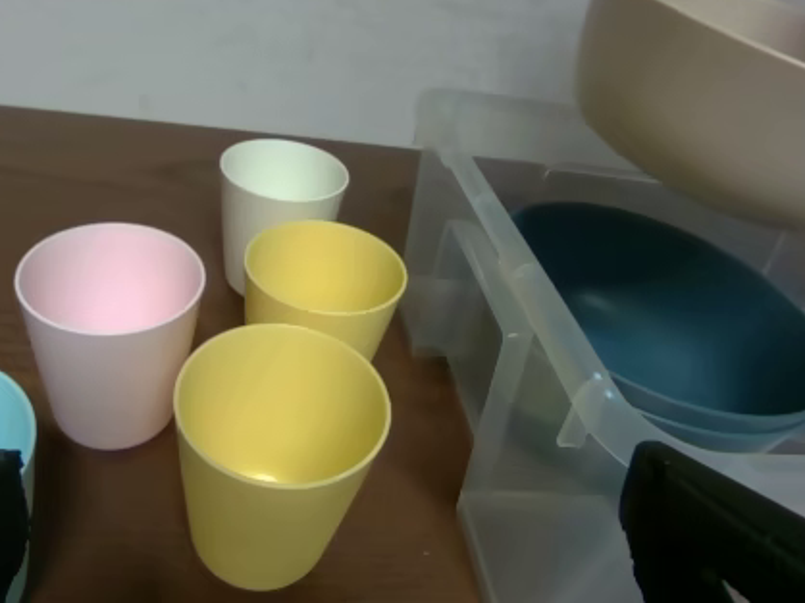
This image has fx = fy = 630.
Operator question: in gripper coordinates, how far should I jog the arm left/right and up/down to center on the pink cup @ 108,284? left: 9.6 centimetres and down: 6.9 centimetres
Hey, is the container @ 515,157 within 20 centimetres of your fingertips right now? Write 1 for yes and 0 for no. 0
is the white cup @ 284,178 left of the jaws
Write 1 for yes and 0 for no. 1
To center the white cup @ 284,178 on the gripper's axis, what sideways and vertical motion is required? left: 1.8 centimetres and down: 5.5 centimetres
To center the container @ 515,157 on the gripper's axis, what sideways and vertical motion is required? right: 12.5 centimetres and down: 4.1 centimetres
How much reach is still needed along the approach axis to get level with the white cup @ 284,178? 30.1 centimetres
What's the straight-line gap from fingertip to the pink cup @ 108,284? 22.2 centimetres
